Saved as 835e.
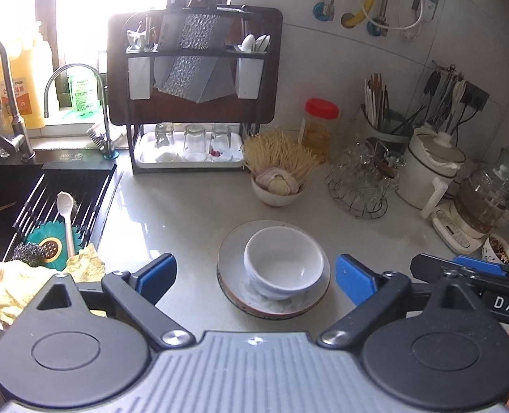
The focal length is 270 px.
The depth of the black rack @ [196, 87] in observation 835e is 50.6 cm.
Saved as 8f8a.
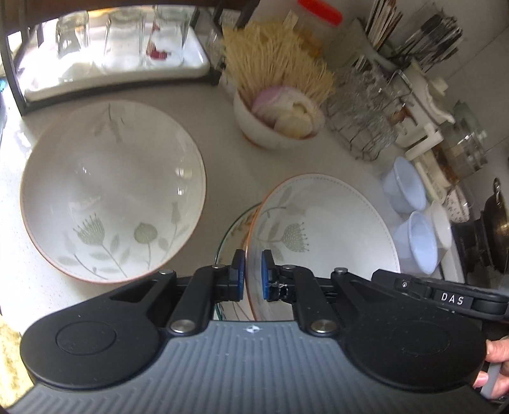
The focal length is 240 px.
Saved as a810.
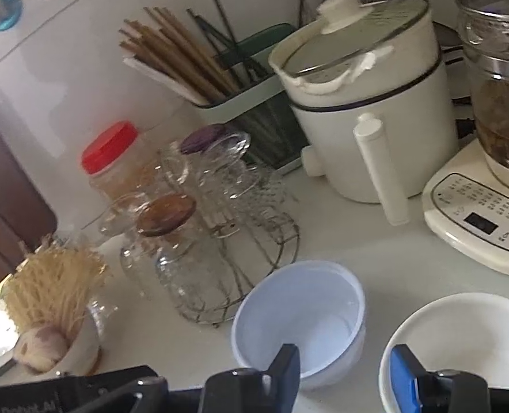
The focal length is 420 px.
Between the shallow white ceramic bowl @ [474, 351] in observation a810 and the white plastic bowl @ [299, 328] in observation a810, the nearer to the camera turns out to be the shallow white ceramic bowl.
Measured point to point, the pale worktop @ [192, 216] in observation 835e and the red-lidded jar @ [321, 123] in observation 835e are 40.1 cm apart.
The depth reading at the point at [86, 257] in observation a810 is 49.1 cm.
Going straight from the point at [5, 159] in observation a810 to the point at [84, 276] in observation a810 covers 24.5 cm.
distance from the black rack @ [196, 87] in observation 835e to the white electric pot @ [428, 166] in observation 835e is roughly 59.8 cm
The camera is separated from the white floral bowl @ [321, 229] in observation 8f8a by 22.2 cm.
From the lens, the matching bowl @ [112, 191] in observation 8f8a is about 20.8 cm away.
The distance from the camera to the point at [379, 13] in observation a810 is 36.9 cm.
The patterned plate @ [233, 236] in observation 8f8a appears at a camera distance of 22.0 cm.
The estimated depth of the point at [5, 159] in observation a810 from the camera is 54.9 cm.
